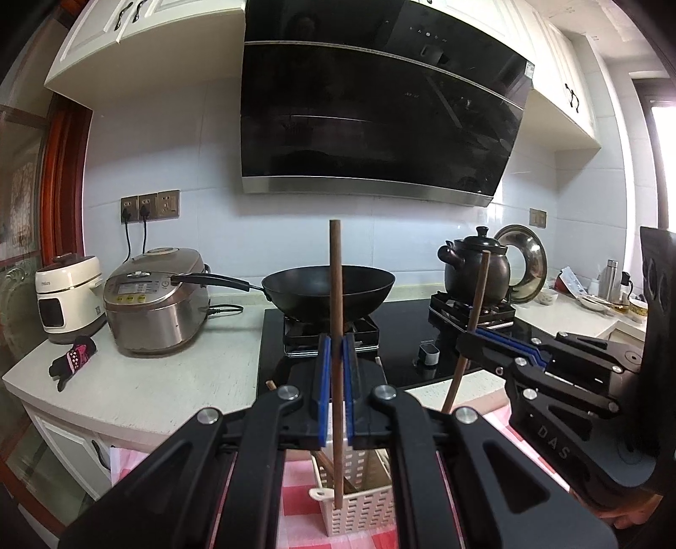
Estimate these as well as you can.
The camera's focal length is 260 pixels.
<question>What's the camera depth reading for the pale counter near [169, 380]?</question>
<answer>Roughly 41.5 cm from the viewpoint.</answer>
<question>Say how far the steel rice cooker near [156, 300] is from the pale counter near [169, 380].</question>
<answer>Best guess: 16.8 cm.</answer>
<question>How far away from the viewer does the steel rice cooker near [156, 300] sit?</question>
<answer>Estimated at 44.9 cm.</answer>
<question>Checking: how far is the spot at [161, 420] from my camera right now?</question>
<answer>30.7 cm or so.</answer>
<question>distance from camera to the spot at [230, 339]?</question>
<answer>Depth: 61.4 cm.</answer>
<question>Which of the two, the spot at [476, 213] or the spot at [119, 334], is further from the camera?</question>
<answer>the spot at [476, 213]</answer>
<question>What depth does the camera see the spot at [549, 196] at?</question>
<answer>It's about 108.6 cm away.</answer>
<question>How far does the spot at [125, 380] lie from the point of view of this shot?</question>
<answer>Roughly 37.8 cm.</answer>
